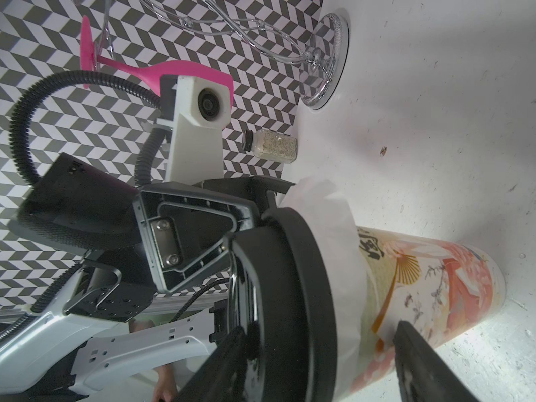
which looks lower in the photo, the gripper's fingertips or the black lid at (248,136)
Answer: The gripper's fingertips are lower in the photo.
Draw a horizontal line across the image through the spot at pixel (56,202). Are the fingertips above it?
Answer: No.
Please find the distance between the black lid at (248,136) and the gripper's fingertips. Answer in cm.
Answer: 41.7cm, roughly.
